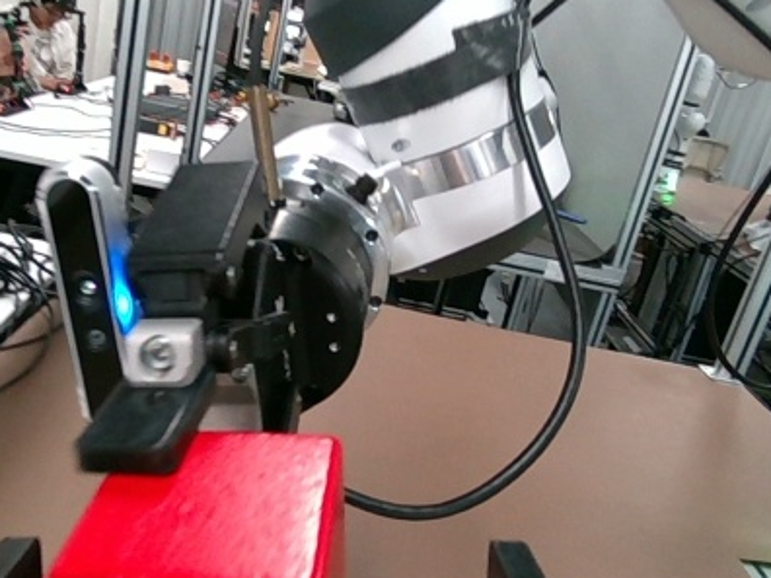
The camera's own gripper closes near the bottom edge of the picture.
- How far am I from the red block, measured at the fingertips? Answer in cm.
- 1.6 centimeters.
